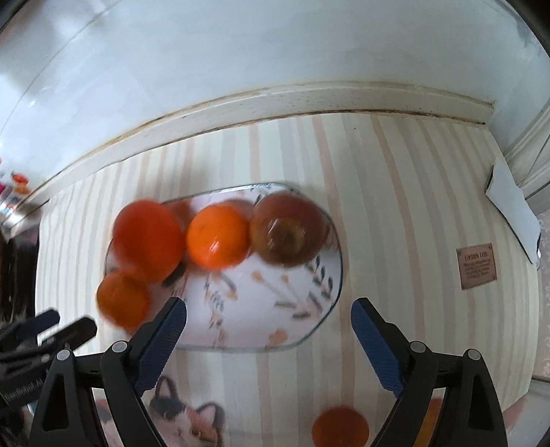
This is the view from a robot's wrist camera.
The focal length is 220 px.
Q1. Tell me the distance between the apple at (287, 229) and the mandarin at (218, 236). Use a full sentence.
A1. The segment joining the apple at (287, 229) and the mandarin at (218, 236) has a length of 6.1cm.

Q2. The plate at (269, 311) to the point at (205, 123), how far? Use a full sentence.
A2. The plate at (269, 311) and the point at (205, 123) are 25.9cm apart.

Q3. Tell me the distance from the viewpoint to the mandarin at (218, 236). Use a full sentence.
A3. The camera depth at the mandarin at (218, 236) is 18.4cm.

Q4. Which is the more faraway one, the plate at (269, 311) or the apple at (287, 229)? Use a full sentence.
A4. Given the plate at (269, 311) and the apple at (287, 229), the farther one from the lens is the plate.

